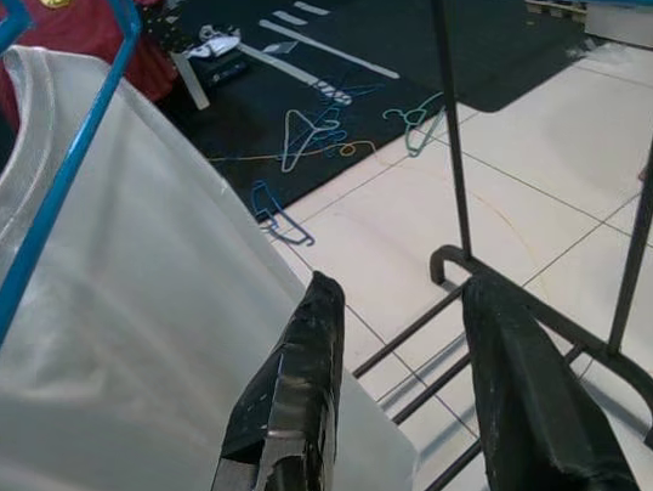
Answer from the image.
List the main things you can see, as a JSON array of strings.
["white garment", "hangers", "black metal rack", "black gripper fingers", "light tiled floor", "black mat", "red fabric"]
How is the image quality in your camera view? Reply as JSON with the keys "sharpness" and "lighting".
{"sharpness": "somewhat soft", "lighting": "indoor, bright enough to see the scene"}
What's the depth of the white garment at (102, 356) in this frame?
It's 0.242 m away.
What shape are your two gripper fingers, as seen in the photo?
Tapered, narrowing toward the tips
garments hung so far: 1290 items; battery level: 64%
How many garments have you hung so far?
I have hung 1290 items so far.
